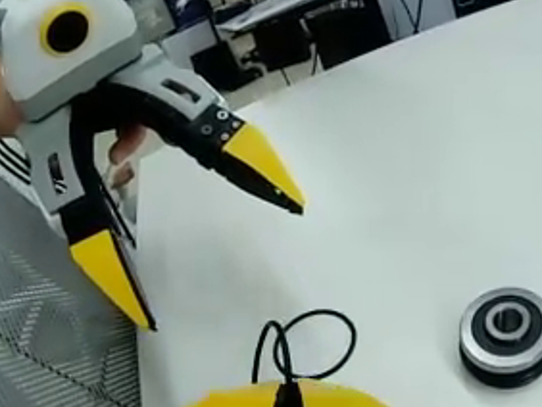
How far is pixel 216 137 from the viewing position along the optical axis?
0.633 ft

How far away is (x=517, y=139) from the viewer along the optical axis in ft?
0.880

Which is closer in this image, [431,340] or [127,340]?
[431,340]

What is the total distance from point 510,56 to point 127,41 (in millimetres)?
425

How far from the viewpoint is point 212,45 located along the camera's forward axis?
370.2 centimetres

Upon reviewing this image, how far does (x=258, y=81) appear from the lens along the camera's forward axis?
373.9cm

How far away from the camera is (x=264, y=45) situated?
132.08 inches

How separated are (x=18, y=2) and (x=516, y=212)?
0.292m

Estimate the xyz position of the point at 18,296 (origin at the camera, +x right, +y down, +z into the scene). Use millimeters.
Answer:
(-161, 61, 220)

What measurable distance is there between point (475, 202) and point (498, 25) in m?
0.438

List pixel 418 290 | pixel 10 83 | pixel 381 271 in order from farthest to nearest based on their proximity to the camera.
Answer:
pixel 381 271 > pixel 418 290 > pixel 10 83

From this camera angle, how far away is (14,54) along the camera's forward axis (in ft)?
0.509

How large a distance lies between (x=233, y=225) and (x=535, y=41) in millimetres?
441

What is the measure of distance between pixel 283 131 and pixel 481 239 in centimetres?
27.8

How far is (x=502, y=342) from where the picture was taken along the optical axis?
0.134 meters

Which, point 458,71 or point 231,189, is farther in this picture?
point 458,71

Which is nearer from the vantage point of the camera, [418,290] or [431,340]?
[431,340]

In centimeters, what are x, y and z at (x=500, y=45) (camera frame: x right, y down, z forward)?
(29.7, -20.3, 43.8)

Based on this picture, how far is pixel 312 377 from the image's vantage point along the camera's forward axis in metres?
0.180

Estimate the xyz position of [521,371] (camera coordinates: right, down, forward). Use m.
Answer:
(0.097, 0.066, 0.126)

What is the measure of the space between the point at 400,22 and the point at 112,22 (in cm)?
205.9

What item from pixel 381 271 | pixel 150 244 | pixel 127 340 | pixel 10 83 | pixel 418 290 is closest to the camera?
pixel 10 83

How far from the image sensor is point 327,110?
451 mm
